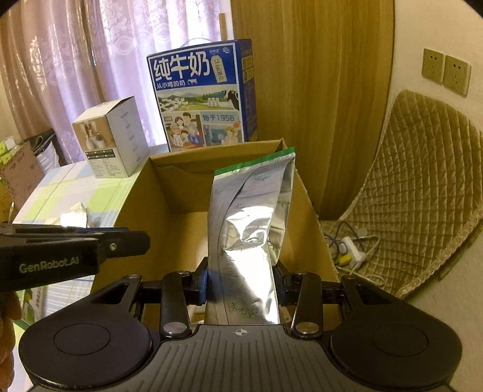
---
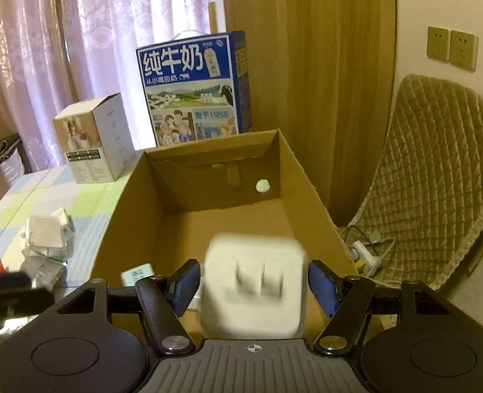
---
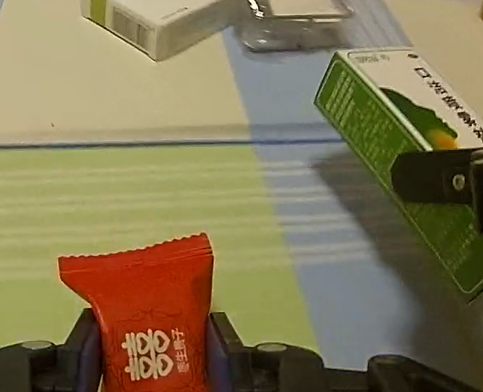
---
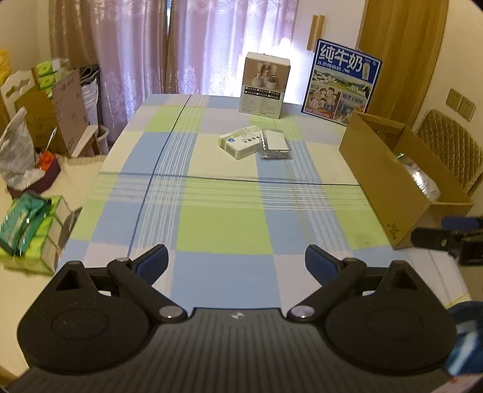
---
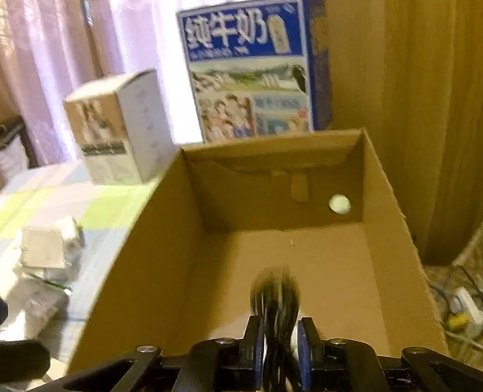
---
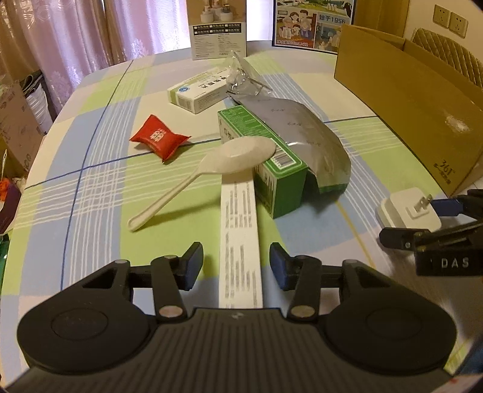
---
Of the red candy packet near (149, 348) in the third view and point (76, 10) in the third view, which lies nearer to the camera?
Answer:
the red candy packet near (149, 348) in the third view
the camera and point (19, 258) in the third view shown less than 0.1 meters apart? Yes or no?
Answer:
no
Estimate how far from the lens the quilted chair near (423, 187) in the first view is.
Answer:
0.407 meters
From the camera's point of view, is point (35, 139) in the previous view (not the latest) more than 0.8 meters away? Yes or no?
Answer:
yes
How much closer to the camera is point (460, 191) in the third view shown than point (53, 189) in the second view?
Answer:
0.396 meters
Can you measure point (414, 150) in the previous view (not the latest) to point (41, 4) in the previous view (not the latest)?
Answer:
1.488 meters
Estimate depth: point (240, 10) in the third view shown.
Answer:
0.319 meters
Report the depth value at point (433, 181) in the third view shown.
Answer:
0.175 meters
